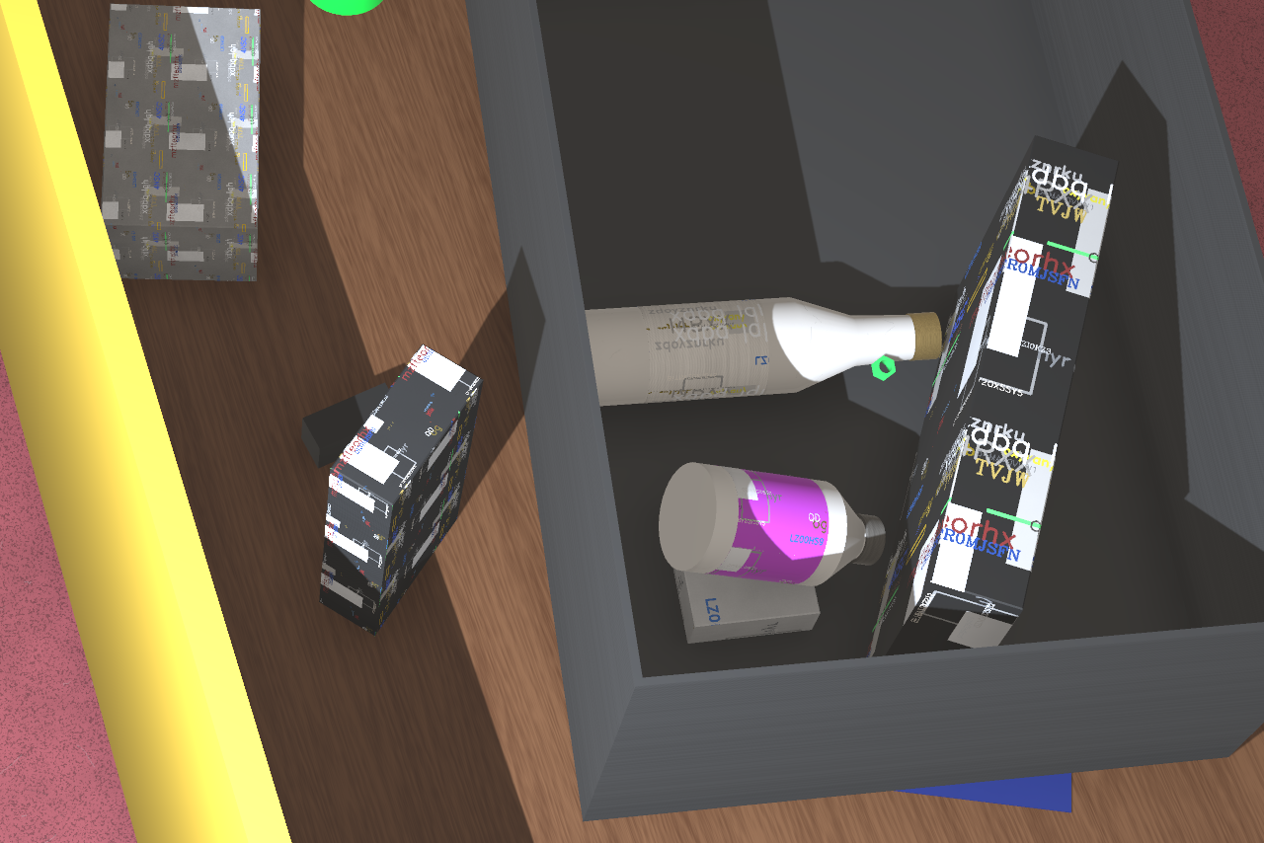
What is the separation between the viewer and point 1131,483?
5.486 ft

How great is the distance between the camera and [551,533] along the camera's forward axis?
156.4 cm

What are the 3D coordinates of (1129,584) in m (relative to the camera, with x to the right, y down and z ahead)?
(0.311, 0.102, 1.639)

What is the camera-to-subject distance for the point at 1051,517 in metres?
1.65

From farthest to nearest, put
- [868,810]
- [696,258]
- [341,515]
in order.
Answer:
[696,258] > [868,810] > [341,515]

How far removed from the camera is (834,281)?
1709mm

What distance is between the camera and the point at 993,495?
1434 millimetres

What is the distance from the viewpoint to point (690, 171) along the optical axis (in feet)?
5.68

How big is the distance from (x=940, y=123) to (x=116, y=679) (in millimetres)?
753

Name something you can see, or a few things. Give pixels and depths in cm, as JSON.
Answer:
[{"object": "nut", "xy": [889, 365], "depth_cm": 164.6}]

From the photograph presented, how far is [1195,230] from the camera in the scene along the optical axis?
1.58m

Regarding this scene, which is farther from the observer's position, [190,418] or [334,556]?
[190,418]

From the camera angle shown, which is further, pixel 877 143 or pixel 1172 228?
pixel 877 143

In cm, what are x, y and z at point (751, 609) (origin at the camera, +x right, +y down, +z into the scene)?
(7.2, 11.2, 156.5)

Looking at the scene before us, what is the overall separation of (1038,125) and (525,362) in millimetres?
416

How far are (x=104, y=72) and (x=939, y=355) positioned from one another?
0.57m

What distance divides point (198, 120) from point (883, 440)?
0.47 meters

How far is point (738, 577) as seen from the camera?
157.3 centimetres
